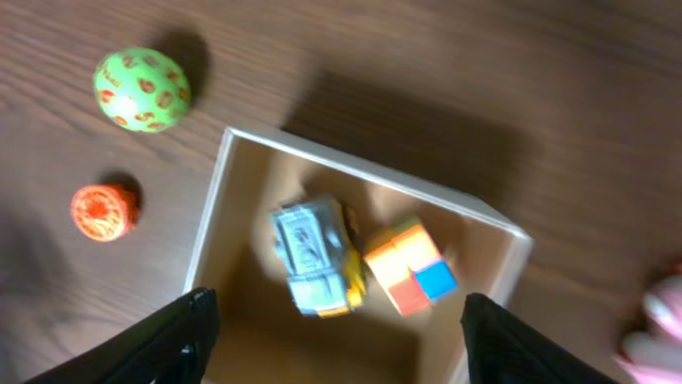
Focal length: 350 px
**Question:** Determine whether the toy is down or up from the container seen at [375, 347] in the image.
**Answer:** up

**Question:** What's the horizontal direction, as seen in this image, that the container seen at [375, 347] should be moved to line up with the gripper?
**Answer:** left

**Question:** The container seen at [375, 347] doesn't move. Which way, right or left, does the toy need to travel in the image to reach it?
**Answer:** right

